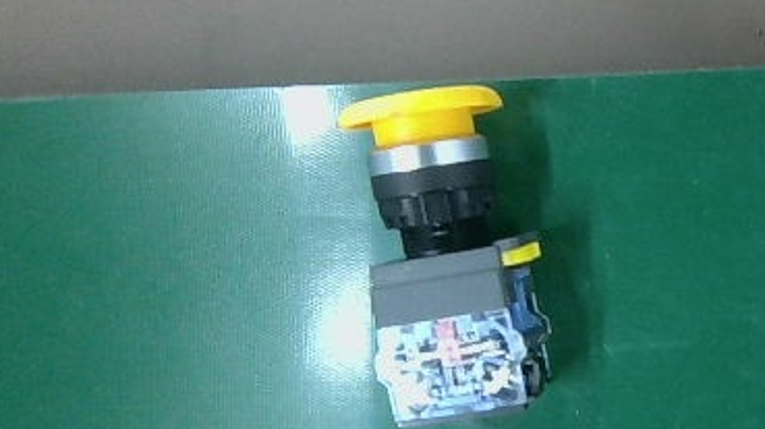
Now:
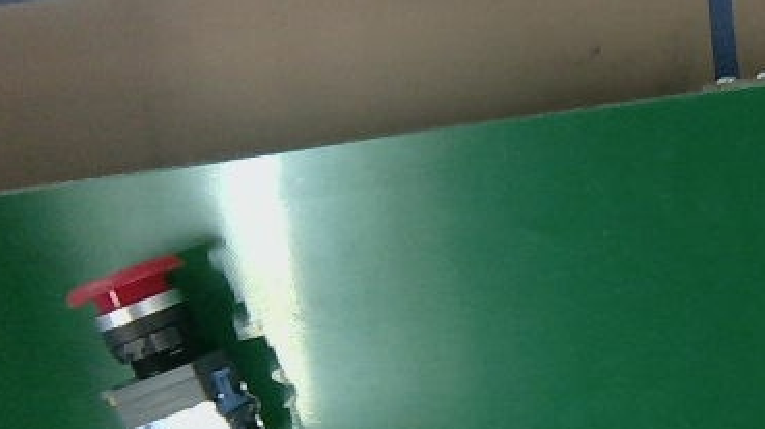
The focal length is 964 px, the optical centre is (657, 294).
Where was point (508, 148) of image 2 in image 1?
[671, 106]
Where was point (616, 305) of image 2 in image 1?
out of view
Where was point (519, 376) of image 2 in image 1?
out of view
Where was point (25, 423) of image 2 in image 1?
out of view
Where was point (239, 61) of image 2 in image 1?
out of view
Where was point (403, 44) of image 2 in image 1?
out of view
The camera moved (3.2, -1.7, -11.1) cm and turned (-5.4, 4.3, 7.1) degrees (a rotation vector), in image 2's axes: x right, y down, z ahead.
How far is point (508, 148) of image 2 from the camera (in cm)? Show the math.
Same point in image 1: (671, 106)
Lens distortion: small
Without the rotation = (671, 106) rotated by (5.4, -4.3, -7.1) degrees = (568, 13)
Disparity in y = 13 - 148 = -135 px
Pixels from centre = 13 - 294 = -281 px
Depth = (focal length · move down - pixels from centre · move ahead) / disparity = (964 · (-1.7) - (-281) · (-11.1)) / (-135) = (-1638.8 - 3119.1) / (-135) = -4757.9 / (-135) = 35.2 cm
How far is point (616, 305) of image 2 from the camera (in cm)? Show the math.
Same point in image 1: out of view, so can't triangulate
Depth by eye ≈ 35.9 cm
